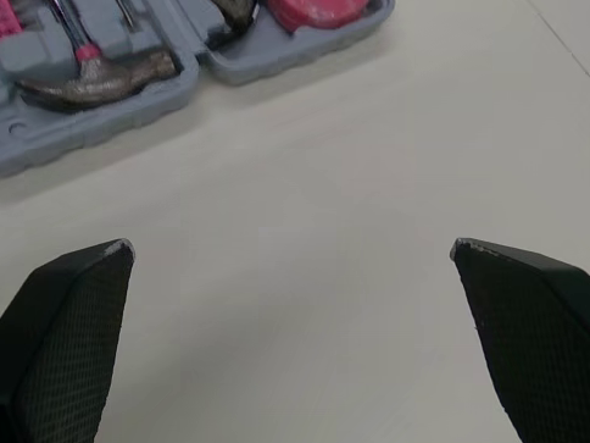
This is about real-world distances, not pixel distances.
How far from point (44, 169) is point (101, 78)? Reply in plain English.
Looks like 2.0 in.
How much farther away does point (270, 76) sit than point (291, 442)? Reply in plain English.
Depth difference is 2.1 in.
More than 7 in between the camera and point (44, 169)? Answer yes or no.
Yes.
For this image, determine the depth of point (237, 206). Reply in plain English.
It's roughly 9.4 in from the lens.
